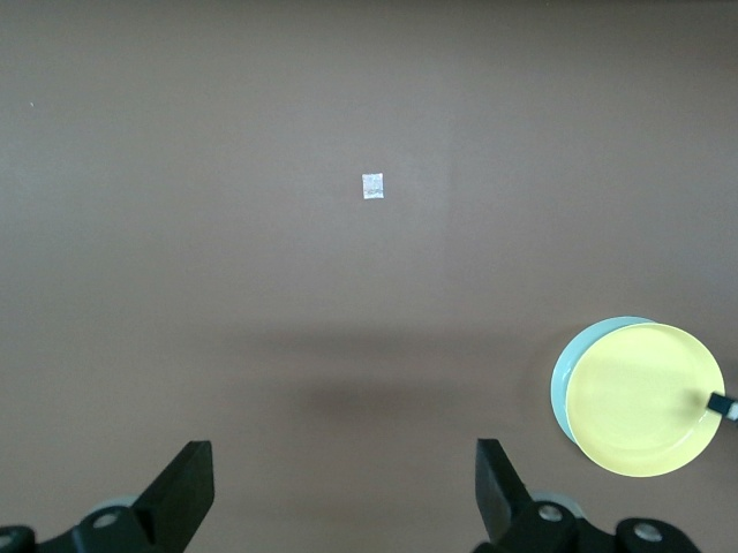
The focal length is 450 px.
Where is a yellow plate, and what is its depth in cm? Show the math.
Location: (639, 391)
Opposite edges: (645, 324), (645, 476)
Apparent size = 476 − 324 = 152 px
Physical size ≈ 18.3 cm
Distance from the camera = focal length × physical size / apparent size = 450 × 18.3 / 152 = 54.2 cm
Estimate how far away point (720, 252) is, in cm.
53.6
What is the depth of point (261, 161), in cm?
53.9
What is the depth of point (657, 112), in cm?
52.4
